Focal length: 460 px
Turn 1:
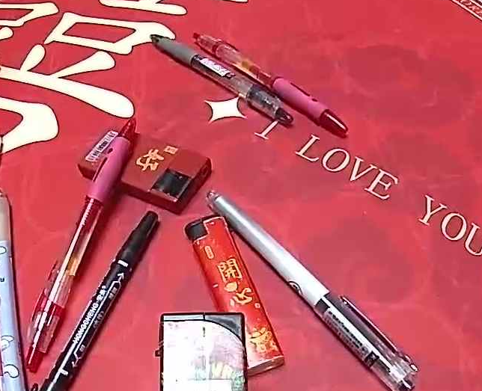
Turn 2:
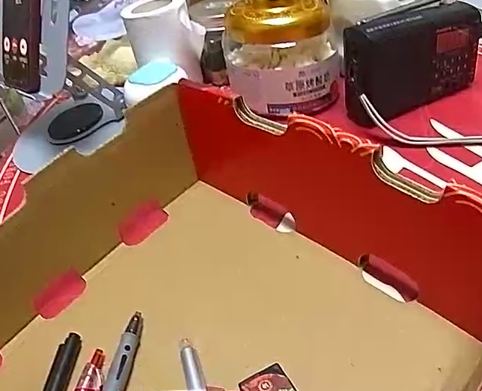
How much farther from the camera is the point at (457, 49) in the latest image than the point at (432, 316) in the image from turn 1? 19.3 cm
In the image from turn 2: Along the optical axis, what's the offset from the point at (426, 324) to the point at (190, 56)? 20.1 cm
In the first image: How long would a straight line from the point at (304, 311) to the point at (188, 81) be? 17.8 cm
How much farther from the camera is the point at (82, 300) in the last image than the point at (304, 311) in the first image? 9.2 cm
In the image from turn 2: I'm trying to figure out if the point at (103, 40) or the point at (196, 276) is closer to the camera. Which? the point at (196, 276)
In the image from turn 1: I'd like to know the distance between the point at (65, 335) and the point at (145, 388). 4.8 cm
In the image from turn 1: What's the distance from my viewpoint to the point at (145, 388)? 17.7 cm
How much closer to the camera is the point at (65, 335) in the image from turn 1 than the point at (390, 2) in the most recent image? 17.2 cm
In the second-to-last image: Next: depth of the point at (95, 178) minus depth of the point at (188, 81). -7.6 cm
